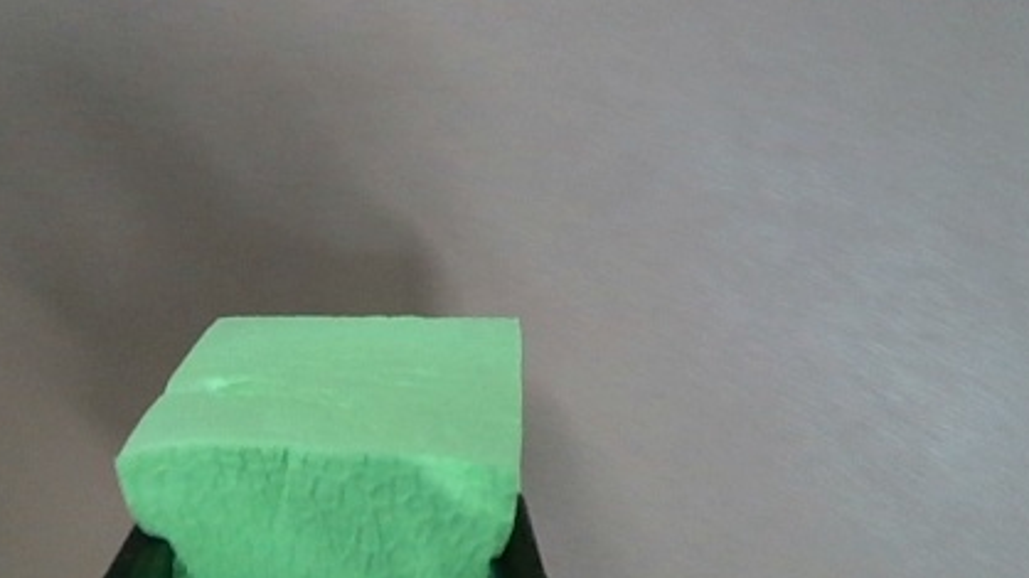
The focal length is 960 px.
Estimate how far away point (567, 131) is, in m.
0.22
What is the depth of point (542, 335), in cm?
22.6
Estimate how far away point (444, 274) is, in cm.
22.8
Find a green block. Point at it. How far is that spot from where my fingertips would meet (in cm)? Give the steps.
Where the fingertips would meet: at (337, 539), depth ≈ 16.4 cm
Green block: at (326, 461), depth ≈ 13.4 cm
Ahead = object depth - fingertip depth = 13.4 - 16.4 = -3.0 cm
Right of the fingertips ≈ 0.0 cm
Down from the fingertips ≈ -2.2 cm
Distance = √(ahead² + right² + down²) = √((-3.0)² + 0.0² + (-2.2)²) = 3.7 cm
